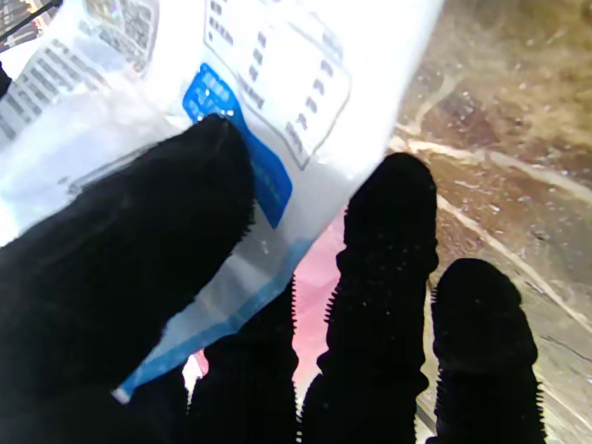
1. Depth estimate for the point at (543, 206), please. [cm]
11.8 cm
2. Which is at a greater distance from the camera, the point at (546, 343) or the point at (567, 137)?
The point at (546, 343)
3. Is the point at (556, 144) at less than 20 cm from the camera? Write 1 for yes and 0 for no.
1
